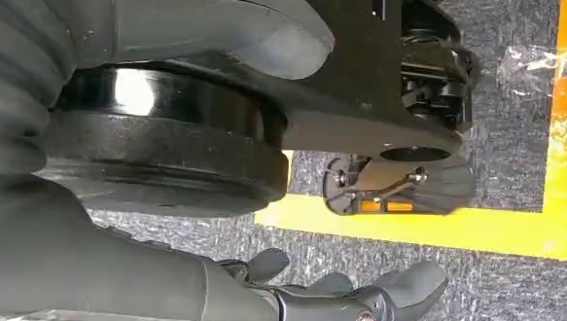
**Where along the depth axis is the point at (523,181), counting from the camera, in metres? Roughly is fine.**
Approx. 0.56 metres

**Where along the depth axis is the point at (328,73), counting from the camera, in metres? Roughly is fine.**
Approx. 0.18 metres

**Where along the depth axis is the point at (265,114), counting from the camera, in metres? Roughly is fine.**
Approx. 0.18 metres

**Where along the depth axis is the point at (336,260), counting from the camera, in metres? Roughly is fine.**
Approx. 0.69 metres

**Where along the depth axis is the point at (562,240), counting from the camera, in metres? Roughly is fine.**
Approx. 0.52 metres

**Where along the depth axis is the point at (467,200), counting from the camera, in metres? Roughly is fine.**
Approx. 0.59 metres

